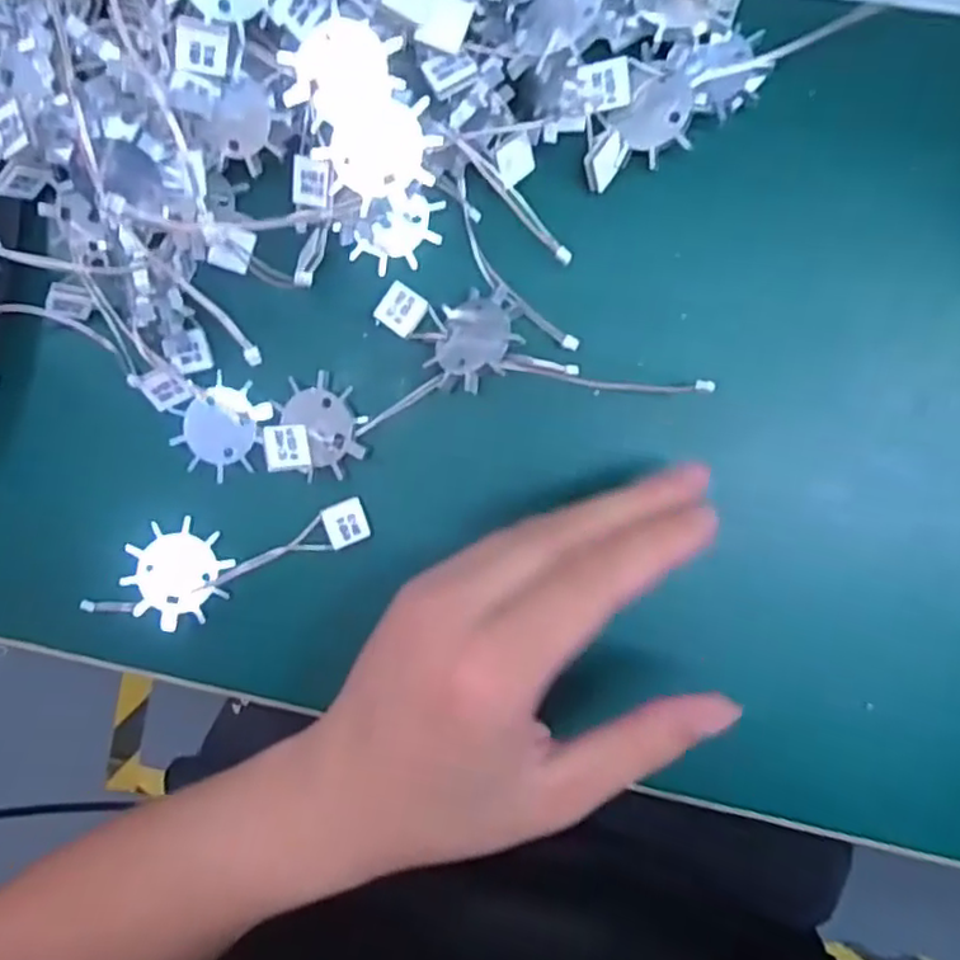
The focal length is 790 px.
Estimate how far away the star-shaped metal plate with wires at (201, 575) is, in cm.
30.1
